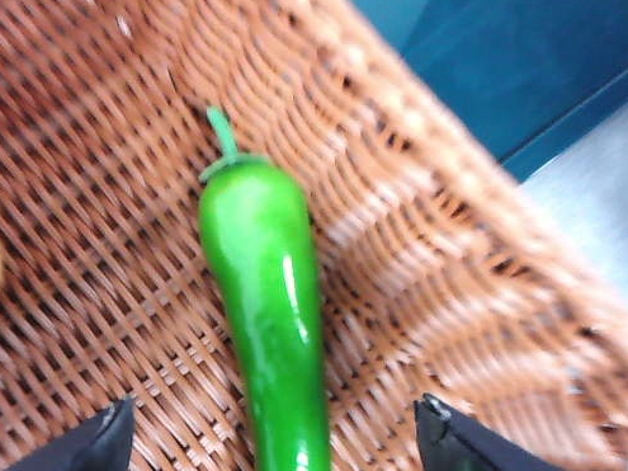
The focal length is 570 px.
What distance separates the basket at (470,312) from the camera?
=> 165 mm
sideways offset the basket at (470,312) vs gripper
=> 54 mm right
